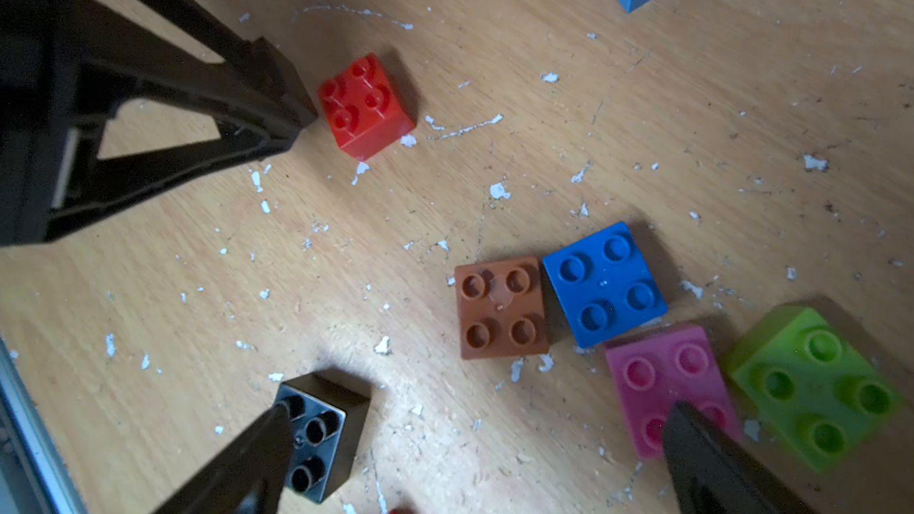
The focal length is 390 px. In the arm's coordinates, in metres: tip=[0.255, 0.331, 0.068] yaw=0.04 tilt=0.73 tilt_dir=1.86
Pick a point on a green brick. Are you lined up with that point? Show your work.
Green brick: at (811, 383)
Spot straight below the gripper: (503, 382)
Error right in the picture ~ 0.094 m
Error up in the picture ~ 0.007 m
Picture right, in the arm's axes = (cos(yaw), sin(yaw)) = (cos(0.04), sin(0.04)) = (0.999, 0.040)
Picture up, in the arm's axes = (-sin(yaw), cos(yaw)) = (-0.040, 0.999)
Move = error right * picture right + error up * picture up = 0.094 * (0.999, 0.040) + 0.007 * (-0.040, 0.999) = (0.094, 0.011) m
Target = tip + move = (0.255, 0.331) + (0.094, 0.011) = (0.349, 0.342) m
Length of the move = sqrt(0.094**2 + 0.011**2) = 0.095 m
Lined up (within 0.02 m)? 0.095 >= 0.02, so no
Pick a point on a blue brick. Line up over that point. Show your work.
Blue brick: at (598, 271)
Spot straight below the gripper: (503, 382)
Error right in the picture ~ 0.037 m
Error up in the picture ~ 0.039 m
Picture right, in the arm's axes = (cos(yaw), sin(yaw)) = (cos(0.04), sin(0.04)) = (0.999, 0.040)
Picture up, in the arm's axes = (-sin(yaw), cos(yaw)) = (-0.040, 0.999)
Move = error right * picture right + error up * picture up = 0.037 * (0.999, 0.040) + 0.039 * (-0.040, 0.999) = (0.035, 0.040) m
Target = tip + move = (0.255, 0.331) + (0.035, 0.040) = (0.290, 0.371) m
Length of the move = sqrt(0.035**2 + 0.040**2) = 0.053 m
Lined up before moving (within 0.02 m)? 0.053 >= 0.02, so no
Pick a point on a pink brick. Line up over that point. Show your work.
Pink brick: at (664, 368)
Spot straight below the gripper: (503, 382)
Error right in the picture ~ 0.054 m
Error up in the picture ~ 0.010 m
Picture right, in the arm's axes = (cos(yaw), sin(yaw)) = (cos(0.04), sin(0.04)) = (0.999, 0.040)
Picture up, in the arm's axes = (-sin(yaw), cos(yaw)) = (-0.040, 0.999)
Move = error right * picture right + error up * picture up = 0.054 * (0.999, 0.040) + 0.010 * (-0.040, 0.999) = (0.054, 0.012) m
Target = tip + move = (0.255, 0.331) + (0.054, 0.012) = (0.309, 0.343) m
Length of the move = sqrt(0.054**2 + 0.012**2) = 0.055 m
Lined up before moving (within 0.02 m)? 0.055 >= 0.02, so no
